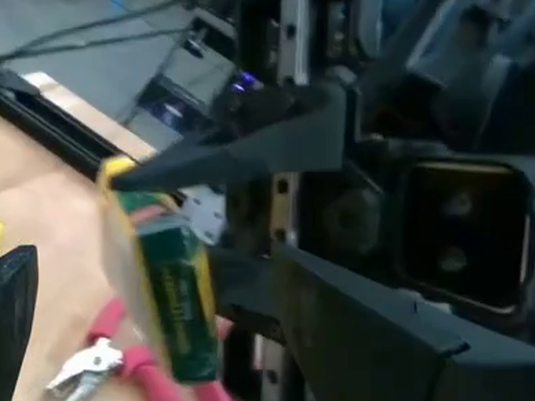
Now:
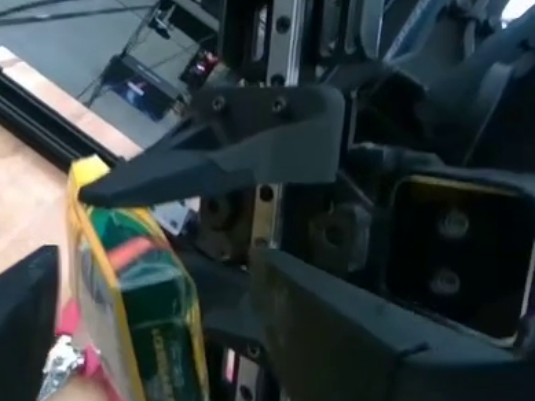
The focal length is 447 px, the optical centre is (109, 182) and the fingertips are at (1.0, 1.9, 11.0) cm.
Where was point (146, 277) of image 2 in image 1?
[158, 225]
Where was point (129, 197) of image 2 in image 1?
[152, 181]
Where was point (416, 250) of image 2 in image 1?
[429, 231]
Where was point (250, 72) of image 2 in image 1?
[264, 75]
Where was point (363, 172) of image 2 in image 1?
[373, 162]
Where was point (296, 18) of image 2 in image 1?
[301, 25]
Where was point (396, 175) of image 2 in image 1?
[405, 162]
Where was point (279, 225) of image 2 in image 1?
[296, 215]
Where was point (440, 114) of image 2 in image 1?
[452, 107]
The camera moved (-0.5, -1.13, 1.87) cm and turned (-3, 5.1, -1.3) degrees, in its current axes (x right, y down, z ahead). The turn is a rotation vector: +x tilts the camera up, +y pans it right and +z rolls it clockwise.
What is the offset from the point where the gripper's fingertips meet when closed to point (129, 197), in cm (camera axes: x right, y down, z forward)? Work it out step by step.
In image 1: (152, 181)
Lens distortion: small
Corrected for the turn = (152, 181) rotated by (3, -5.1, 1.3) degrees = (112, 158)
Parallax in y = 158 - 197 = -39 px
Pixels from centre = 158 - 182 = -24 px
Depth = (focal length * move down - pixels from centre * move ahead) / parallax = (447 * (-1.13) - (-24) * 1.87) / (-39) = (-505.11 - (-44.88)) / (-39) = -460.23 / (-39) = 11.8 cm
Right of the camera = (x - centre x) * depth / focal length = (129 - 109) * 11.8 / 447 = 0.5 cm
Down from the camera = (y - centre y) * depth / focal length = (197 - 182) * 11.8 / 447 = 0.4 cm
From the fingertips = (right, down, depth) - fingertips = (0.5, 0.4, 11.8) - (1.0, 1.9, 11.0) = (-0.5, -1.5, 0.8) cm
Is that point where the fingertips would close? maybe
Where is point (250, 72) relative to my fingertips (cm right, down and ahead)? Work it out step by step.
In image 1: (264, 75)
Lens distortion: small
Corrected for the turn = (264, 75) rotated by (3, -5.1, 1.3) degrees = (225, 56)
Parallax in x = 225 - 250 = -25 px
Pixels from centre = 225 - 109 = 116 px
Depth = (focal length * move right - pixels from centre * move ahead) / parallax = (447 * (-0.5) - 116 * 1.87) / (-25) = (-223.5 - 216.92) / (-25) = -440.42 / (-25) = 17.6 cm
Right of the camera = (x - centre x) * depth / focal length = (250 - 109) * 17.6 / 447 = 5.6 cm
Down from the camera = (y - centre y) * depth / focal length = (72 - 182) * 17.6 / 447 = -4.3 cm
From the fingertips = (right, down, depth) - fingertips = (5.6, -4.3, 17.6) - (1.0, 1.9, 11.0) = (4.6, -6.2, 6.6) cm
Is that point where the fingertips would close? no
